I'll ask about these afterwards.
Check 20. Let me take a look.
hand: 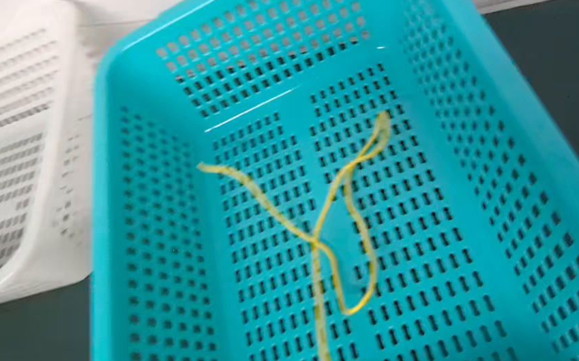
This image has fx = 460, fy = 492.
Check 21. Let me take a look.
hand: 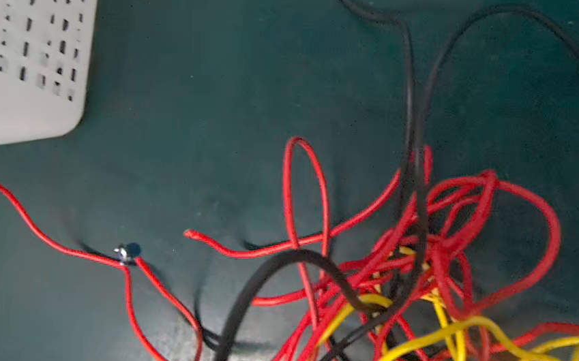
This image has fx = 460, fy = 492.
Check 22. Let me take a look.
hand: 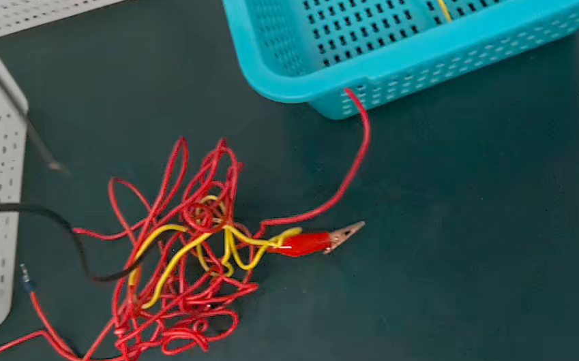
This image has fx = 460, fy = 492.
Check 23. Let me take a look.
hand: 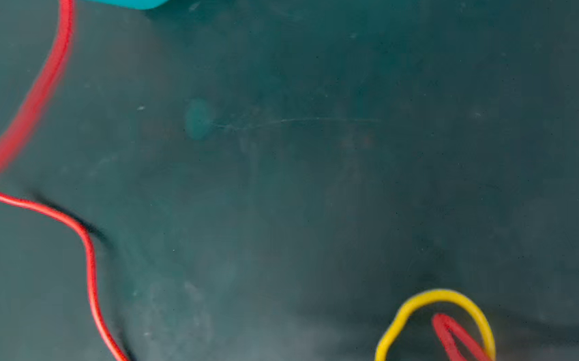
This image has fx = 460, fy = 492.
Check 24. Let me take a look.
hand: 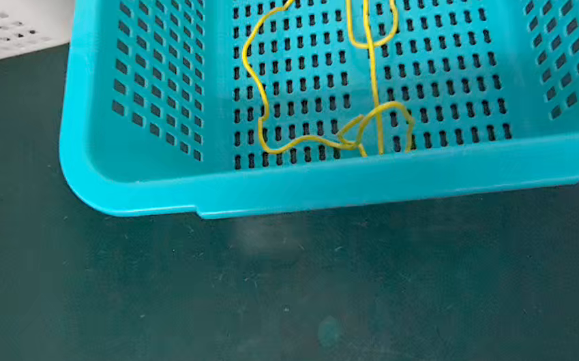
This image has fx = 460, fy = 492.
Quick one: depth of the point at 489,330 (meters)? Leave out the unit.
0.243
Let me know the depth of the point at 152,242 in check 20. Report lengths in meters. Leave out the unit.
0.317
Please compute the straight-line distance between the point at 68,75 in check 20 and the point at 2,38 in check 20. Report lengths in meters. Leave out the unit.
0.133
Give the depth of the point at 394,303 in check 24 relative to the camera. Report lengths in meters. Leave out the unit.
0.254
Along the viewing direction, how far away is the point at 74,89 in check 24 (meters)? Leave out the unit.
0.201
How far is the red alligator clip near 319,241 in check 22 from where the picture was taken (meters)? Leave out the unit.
0.304
